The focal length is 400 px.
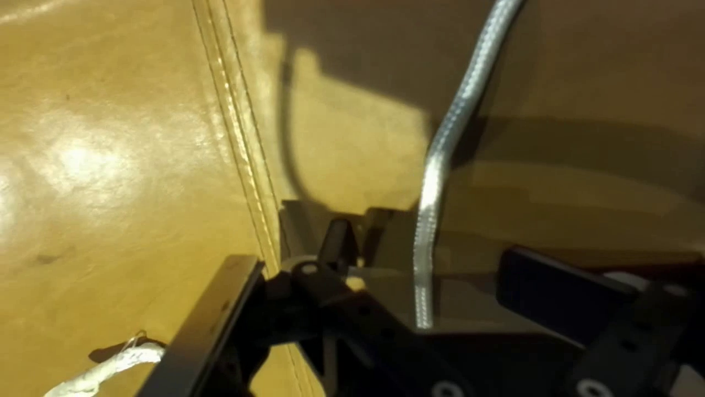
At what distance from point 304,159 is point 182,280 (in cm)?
7.9

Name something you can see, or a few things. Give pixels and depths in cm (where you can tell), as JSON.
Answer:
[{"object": "tan leather chair seat", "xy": [110, 221], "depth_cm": 17.5}, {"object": "pale braided rope", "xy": [434, 176]}]

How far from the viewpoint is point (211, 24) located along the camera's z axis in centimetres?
14.6

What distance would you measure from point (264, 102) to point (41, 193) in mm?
114

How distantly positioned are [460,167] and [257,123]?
0.076m

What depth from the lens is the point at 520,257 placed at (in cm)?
13.1

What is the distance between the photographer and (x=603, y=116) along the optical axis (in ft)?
0.407

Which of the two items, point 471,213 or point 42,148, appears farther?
point 42,148

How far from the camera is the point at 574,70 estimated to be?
123 millimetres

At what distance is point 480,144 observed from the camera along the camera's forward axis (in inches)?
5.30

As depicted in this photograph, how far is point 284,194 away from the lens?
15.6 centimetres

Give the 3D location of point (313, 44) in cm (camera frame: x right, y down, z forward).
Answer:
(-1.3, -5.3, 14.0)

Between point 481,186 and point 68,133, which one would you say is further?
point 68,133

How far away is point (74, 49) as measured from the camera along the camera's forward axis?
160 mm

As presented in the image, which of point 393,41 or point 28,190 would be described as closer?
point 393,41

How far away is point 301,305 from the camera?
0.370 feet

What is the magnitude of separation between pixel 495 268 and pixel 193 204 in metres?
0.121

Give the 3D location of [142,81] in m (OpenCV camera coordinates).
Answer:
(-0.082, -0.046, 0.157)
